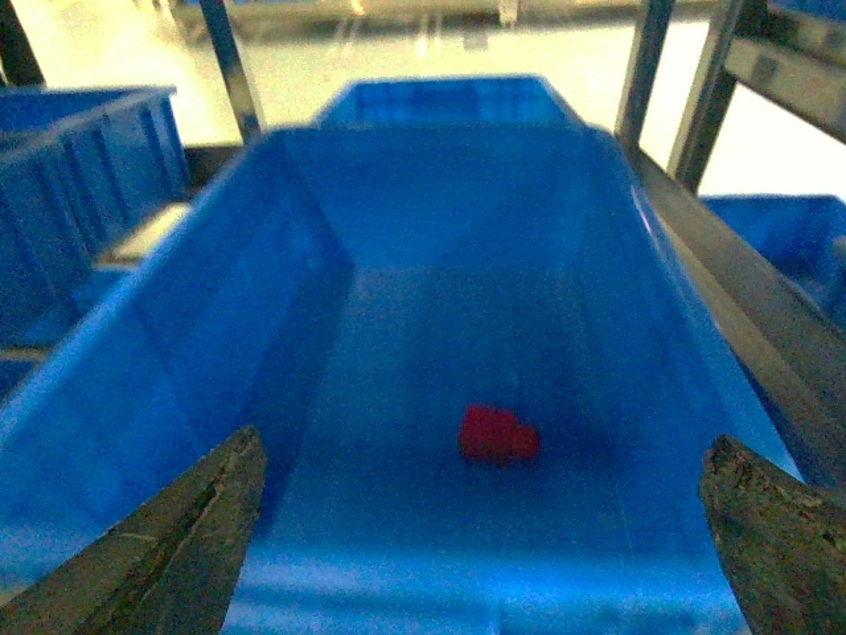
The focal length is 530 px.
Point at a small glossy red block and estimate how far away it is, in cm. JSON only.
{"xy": [500, 434], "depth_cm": 39.9}
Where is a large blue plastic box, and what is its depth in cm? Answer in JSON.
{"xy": [172, 331], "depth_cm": 33.3}
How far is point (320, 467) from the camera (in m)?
0.410
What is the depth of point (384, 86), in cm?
89.5
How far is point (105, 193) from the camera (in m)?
0.740
